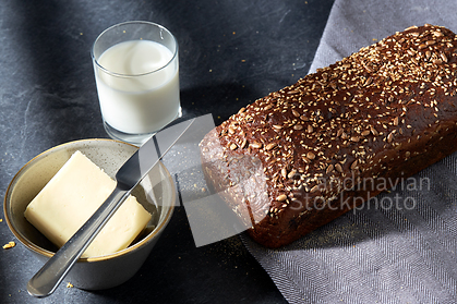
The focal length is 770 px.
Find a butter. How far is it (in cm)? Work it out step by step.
Location: (81, 205)
Edges: (40, 191), (141, 230)
Apparent size = sqrt((141 - 40)^2 + (230 - 191)^2) = 108 px
True size: about 8.2 cm
Distance from the camera = focal length * true size / apparent size = 770 * 8.2 / 108 = 58.5 cm
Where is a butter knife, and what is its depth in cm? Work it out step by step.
Location: (107, 208)
Edges: (33, 295), (192, 119)
Apparent size = sqrt((192 - 33)^2 + (295 - 119)^2) = 237 px
True size: about 17.6 cm
Distance from the camera = focal length * true size / apparent size = 770 * 17.6 / 237 = 57.2 cm
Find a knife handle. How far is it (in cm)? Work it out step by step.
Location: (74, 247)
Edges: (33, 295), (124, 190)
Apparent size = sqrt((124 - 33)^2 + (295 - 190)^2) = 139 px
True size: about 9.8 cm
Distance from the camera = focal length * true size / apparent size = 770 * 9.8 / 139 = 54.3 cm
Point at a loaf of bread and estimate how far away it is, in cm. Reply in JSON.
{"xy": [350, 131], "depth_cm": 63.7}
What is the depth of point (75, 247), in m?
0.542
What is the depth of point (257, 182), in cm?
61.8
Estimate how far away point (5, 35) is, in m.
0.783
